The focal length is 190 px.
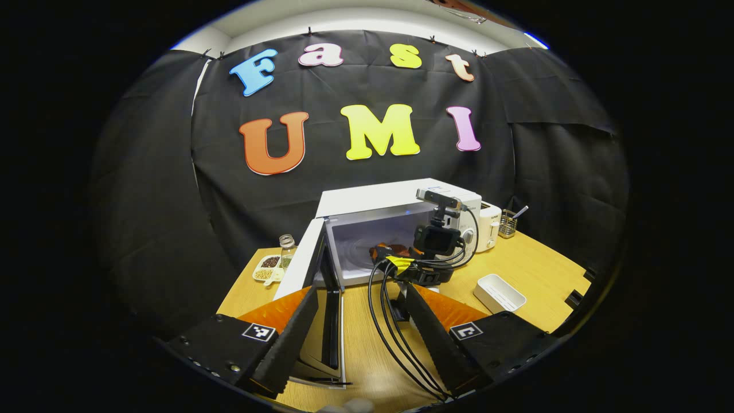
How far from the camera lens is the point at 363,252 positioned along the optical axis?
1.795 feet

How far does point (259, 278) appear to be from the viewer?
0.47 meters

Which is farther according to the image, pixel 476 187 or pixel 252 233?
pixel 476 187

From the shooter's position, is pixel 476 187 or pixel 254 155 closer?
pixel 254 155

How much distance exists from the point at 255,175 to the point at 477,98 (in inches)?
48.82

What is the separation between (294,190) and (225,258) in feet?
1.68

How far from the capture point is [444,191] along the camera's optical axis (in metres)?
0.45

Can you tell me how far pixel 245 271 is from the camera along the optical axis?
1.696ft

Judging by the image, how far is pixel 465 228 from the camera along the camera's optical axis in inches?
16.05

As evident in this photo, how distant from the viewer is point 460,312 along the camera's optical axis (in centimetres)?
8.9

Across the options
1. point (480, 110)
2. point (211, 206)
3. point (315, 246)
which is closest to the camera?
point (315, 246)

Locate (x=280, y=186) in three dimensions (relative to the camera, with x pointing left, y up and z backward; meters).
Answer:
(0.348, 0.110, -0.702)

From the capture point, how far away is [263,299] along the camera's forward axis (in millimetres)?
391

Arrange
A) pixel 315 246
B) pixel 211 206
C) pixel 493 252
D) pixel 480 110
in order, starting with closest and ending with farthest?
pixel 315 246 < pixel 493 252 < pixel 211 206 < pixel 480 110

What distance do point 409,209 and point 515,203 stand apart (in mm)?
1057

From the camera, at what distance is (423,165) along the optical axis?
0.81 metres

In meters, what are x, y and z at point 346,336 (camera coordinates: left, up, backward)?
(0.037, -0.298, -0.294)

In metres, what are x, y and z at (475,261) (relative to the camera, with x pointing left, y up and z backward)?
(-0.350, -0.184, -0.481)

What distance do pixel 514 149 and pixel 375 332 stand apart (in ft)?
4.36

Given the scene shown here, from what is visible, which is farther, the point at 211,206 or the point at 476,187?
the point at 476,187

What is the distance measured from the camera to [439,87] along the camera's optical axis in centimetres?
71.8

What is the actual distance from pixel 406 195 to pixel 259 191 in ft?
1.97

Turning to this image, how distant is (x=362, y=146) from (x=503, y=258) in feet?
2.43
